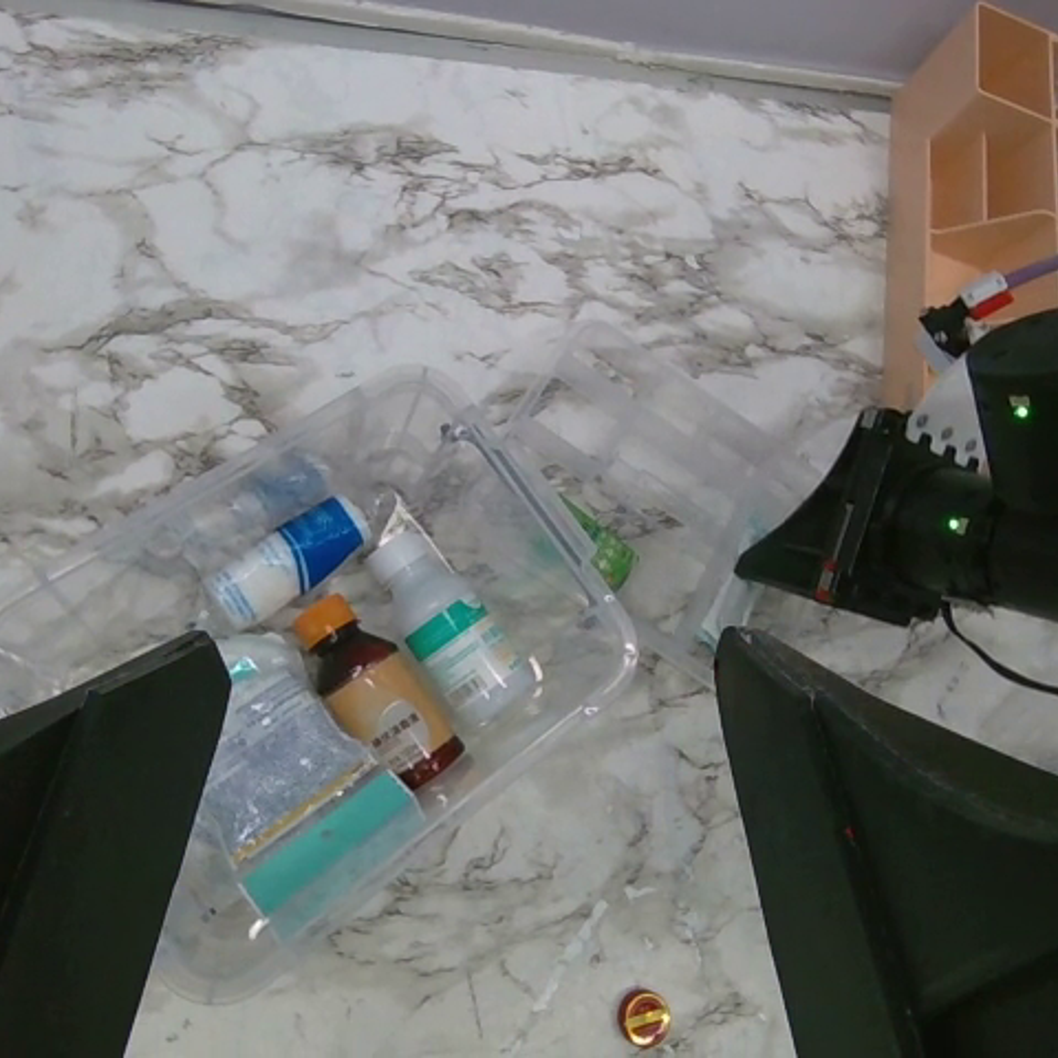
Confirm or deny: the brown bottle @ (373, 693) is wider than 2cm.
yes
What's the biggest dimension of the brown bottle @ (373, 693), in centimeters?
Roughly 9.9cm.
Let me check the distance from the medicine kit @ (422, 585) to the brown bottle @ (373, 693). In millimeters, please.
Just about 58mm.
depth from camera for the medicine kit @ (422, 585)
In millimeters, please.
423mm or so.
